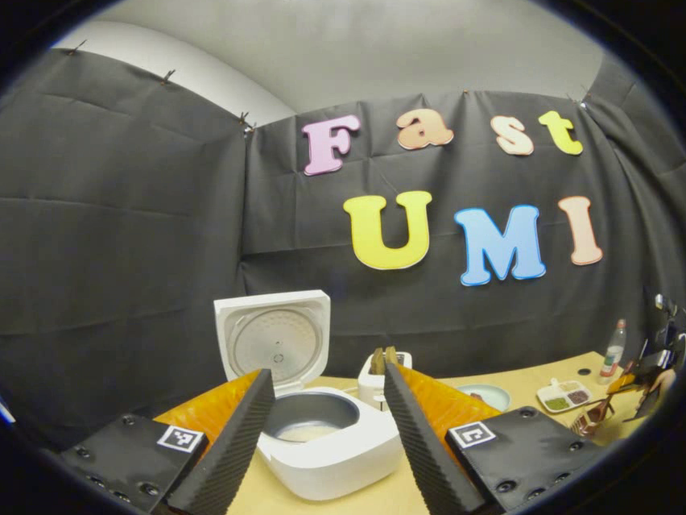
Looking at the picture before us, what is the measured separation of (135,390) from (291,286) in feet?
2.733

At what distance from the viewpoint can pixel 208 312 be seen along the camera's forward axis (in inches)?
37.98

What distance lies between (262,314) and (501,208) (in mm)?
950

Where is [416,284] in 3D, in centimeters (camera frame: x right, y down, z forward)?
(28.3, 11.4, 95.4)

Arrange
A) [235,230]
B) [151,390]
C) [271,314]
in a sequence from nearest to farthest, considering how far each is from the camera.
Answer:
[271,314] < [151,390] < [235,230]

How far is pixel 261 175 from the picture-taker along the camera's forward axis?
1.267 meters

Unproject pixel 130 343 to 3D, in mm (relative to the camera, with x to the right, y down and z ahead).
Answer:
(-722, 340, 613)

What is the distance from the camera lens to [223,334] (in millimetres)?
449

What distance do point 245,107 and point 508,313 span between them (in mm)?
3046

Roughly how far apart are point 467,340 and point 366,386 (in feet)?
1.673

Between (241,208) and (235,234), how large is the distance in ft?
0.561

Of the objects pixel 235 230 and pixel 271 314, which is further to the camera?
pixel 235 230

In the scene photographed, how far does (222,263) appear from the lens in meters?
1.087

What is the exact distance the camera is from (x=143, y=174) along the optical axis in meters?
0.721

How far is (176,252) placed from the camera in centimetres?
86.9

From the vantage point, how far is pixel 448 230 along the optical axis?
3.073 ft

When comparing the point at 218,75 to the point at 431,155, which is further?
the point at 218,75

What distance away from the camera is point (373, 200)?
1033mm

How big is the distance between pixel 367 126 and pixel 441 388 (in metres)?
1.267

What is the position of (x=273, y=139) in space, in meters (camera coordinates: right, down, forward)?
(-0.381, -0.763, 1.275)

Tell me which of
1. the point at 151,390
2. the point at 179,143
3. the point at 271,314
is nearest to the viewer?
the point at 271,314

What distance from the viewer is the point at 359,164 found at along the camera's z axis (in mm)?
1084
